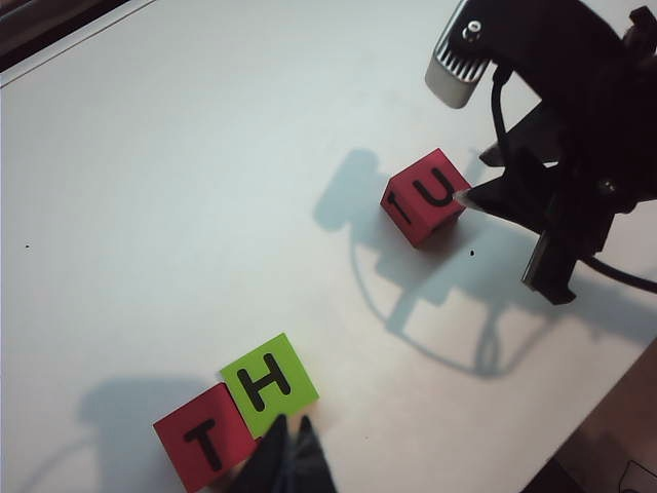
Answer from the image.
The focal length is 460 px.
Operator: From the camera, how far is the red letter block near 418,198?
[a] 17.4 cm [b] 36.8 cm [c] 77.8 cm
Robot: b
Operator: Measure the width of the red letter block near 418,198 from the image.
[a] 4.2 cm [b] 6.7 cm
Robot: b
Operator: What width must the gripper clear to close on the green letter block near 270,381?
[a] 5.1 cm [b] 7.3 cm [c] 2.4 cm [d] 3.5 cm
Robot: a
